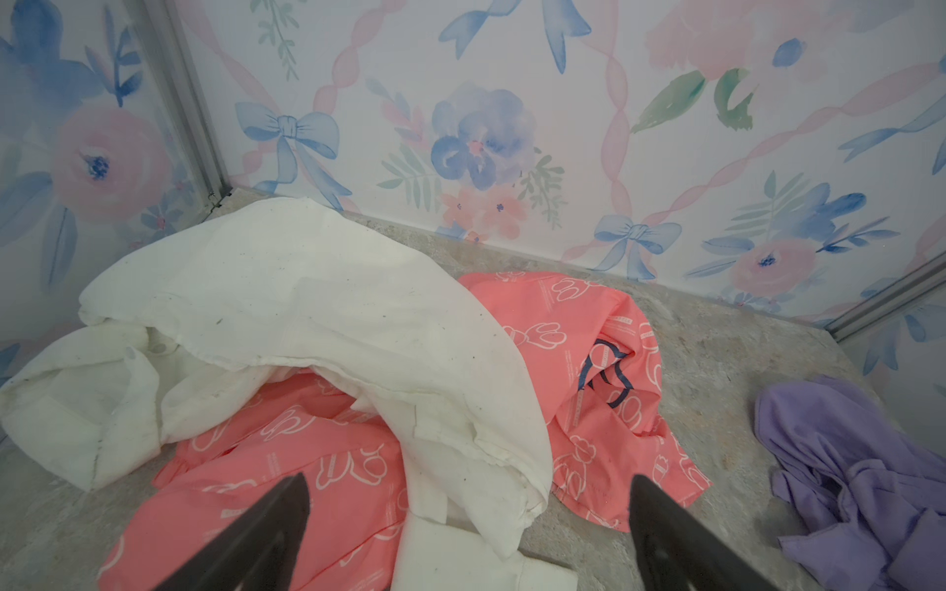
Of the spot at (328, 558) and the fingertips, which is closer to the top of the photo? the fingertips
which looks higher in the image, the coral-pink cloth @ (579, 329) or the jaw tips the coral-pink cloth @ (579, 329)
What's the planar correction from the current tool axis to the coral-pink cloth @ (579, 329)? right 11.8 cm / down 8.5 cm
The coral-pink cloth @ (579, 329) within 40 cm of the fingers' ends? yes
